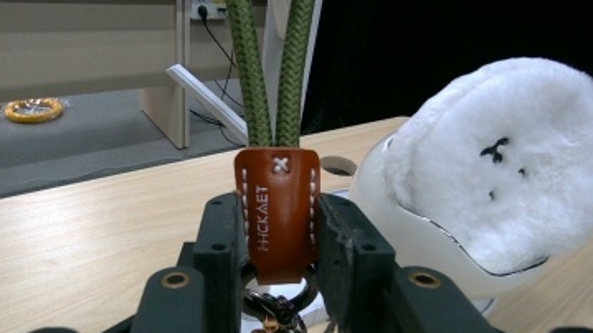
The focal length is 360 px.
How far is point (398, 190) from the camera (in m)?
0.217
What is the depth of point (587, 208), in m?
0.217
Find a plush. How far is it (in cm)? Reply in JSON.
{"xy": [491, 160], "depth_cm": 22.0}
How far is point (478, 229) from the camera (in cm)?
22.3
